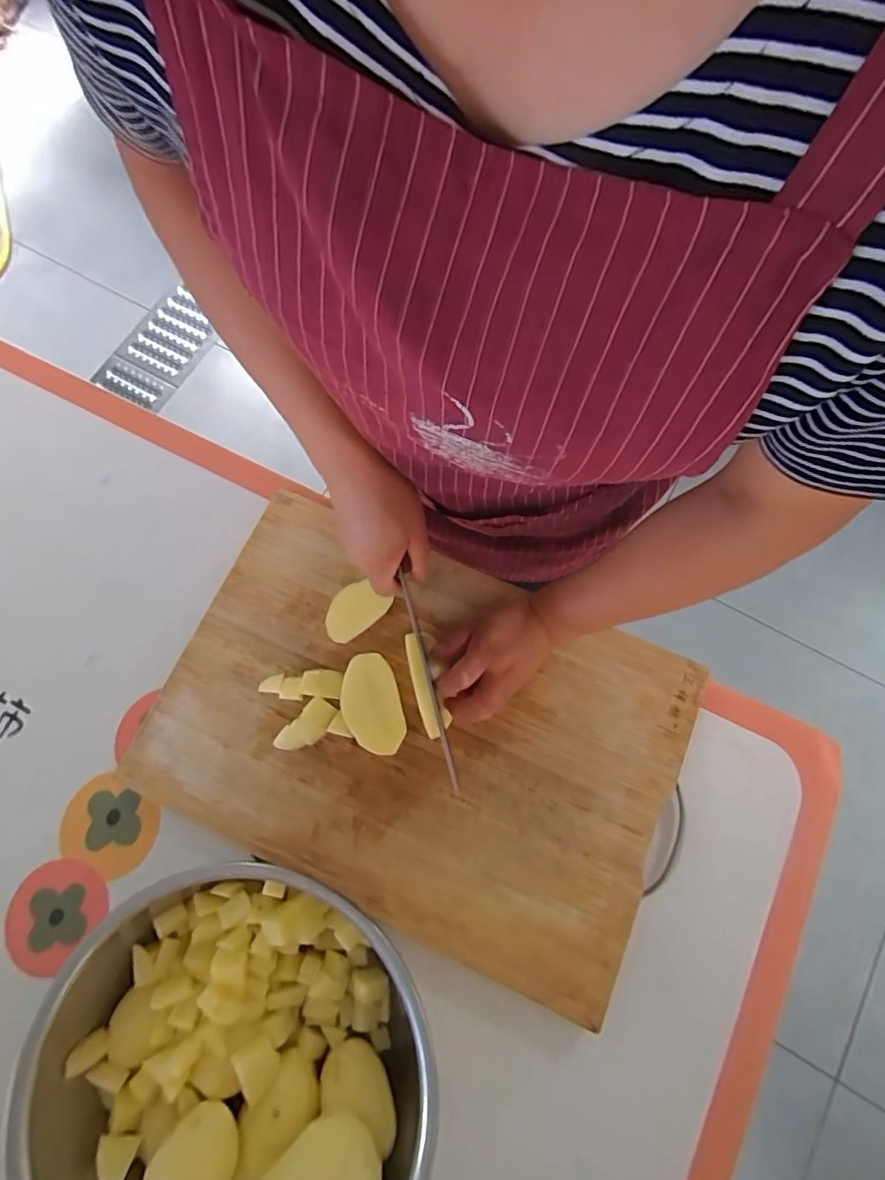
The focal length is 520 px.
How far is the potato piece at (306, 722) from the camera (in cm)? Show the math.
Endpoints: (327, 702), (281, 750)
Actual size ≈ 6.5 cm
Size in pixels = √((327 − 281)² + (750 − 702)²) = 66 px
Depth = focal length × actual size / size in pixels = 520 × 6.5 / 66 = 51.2 cm
